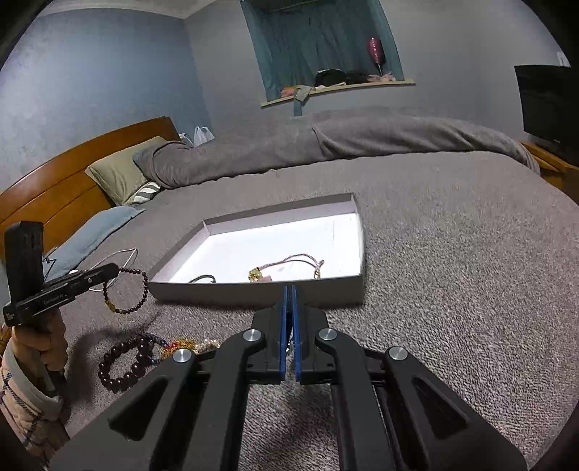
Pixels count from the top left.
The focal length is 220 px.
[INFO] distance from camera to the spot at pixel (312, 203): 36 cm.
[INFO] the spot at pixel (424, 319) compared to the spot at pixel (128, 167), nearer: The spot at pixel (424, 319).
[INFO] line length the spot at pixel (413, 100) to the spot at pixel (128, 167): 250 cm.
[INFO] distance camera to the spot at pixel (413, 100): 165 cm.
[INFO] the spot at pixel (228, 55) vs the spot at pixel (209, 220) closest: The spot at pixel (209, 220).
